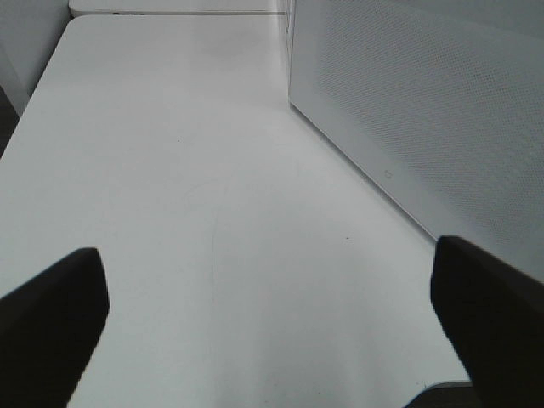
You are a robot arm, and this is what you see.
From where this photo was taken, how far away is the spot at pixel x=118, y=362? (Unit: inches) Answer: ~12.9 in
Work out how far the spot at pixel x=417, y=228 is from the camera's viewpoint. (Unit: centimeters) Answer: ~41.8 cm
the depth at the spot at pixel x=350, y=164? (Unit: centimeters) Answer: ~47.5 cm
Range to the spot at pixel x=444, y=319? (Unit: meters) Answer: ~0.118 m
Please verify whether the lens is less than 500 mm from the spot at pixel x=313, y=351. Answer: Yes
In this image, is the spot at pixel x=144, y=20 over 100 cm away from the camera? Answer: No
